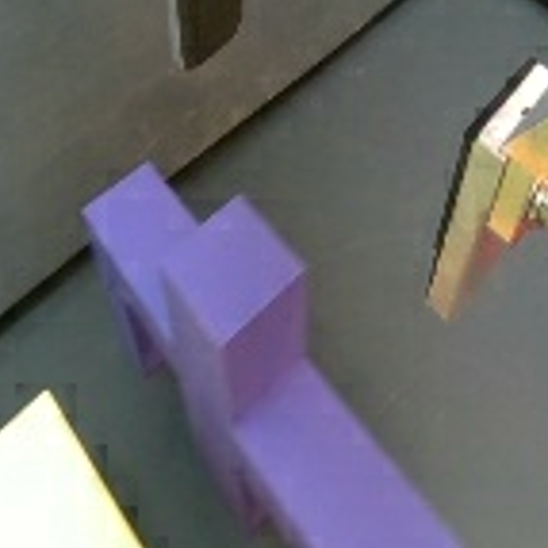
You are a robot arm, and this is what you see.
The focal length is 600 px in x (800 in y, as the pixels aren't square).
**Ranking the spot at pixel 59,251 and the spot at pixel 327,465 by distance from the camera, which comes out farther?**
The spot at pixel 59,251

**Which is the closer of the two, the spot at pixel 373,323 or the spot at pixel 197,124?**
The spot at pixel 373,323

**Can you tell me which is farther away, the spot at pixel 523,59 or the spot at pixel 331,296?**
The spot at pixel 523,59

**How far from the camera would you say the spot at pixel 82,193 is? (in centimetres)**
29.2 cm

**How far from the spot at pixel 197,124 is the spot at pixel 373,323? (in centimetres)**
12.4 cm

